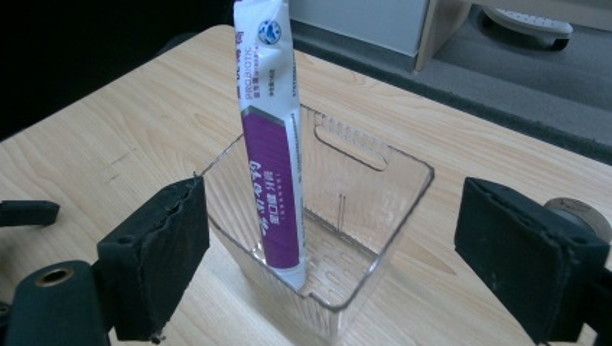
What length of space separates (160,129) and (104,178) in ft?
0.268

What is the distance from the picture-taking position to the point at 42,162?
34.9cm

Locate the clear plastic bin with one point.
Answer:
(376, 209)

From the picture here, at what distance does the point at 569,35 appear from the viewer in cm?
137.5

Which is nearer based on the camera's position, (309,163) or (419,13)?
(309,163)

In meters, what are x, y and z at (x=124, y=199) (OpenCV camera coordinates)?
(-0.178, 0.026, 0.309)

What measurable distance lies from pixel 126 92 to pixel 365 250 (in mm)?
377

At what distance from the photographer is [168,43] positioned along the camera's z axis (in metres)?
1.418

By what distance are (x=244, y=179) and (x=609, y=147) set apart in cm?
136.4

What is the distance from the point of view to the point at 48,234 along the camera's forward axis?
0.291 m

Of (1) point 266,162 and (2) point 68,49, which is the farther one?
(2) point 68,49

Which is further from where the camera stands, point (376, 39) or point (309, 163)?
point (376, 39)

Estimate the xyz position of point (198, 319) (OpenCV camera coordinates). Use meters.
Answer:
(-0.080, 0.110, 0.235)

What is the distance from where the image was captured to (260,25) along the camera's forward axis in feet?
0.543

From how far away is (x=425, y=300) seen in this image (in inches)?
9.13

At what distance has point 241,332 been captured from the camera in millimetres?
227

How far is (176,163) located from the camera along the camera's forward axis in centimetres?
33.4

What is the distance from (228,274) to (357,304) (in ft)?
0.414
